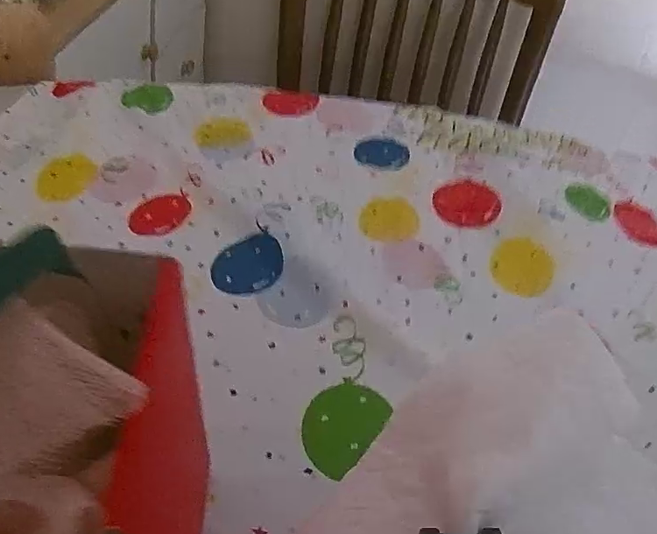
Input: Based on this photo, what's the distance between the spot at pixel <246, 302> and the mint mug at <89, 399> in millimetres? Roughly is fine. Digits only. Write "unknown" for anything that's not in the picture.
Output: unknown
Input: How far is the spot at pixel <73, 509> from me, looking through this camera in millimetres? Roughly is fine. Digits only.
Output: 123
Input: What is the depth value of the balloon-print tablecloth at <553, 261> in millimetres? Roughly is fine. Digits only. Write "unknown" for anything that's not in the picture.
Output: 370
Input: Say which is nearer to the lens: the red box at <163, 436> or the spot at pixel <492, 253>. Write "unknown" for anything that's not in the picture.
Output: red box at <163, 436>
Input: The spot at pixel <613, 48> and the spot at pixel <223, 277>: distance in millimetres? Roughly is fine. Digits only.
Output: 1003
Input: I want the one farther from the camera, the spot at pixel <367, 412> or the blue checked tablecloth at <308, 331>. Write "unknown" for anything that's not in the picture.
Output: unknown
